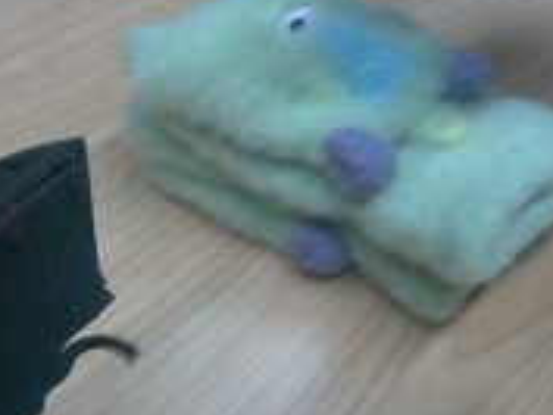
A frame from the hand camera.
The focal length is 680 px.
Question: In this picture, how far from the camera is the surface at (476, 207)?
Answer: The depth of the surface at (476, 207) is 14.4 centimetres.

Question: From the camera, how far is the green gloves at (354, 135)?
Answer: The distance from the camera to the green gloves at (354, 135) comes out to 15.0 centimetres.

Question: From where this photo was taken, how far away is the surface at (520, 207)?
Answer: The distance from the camera to the surface at (520, 207) is 14.9 centimetres.

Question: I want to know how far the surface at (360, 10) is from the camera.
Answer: The distance from the camera to the surface at (360, 10) is 17.3 centimetres.

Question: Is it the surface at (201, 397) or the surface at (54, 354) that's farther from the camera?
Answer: Of the surface at (201, 397) and the surface at (54, 354), the more distant from the viewpoint is the surface at (201, 397).

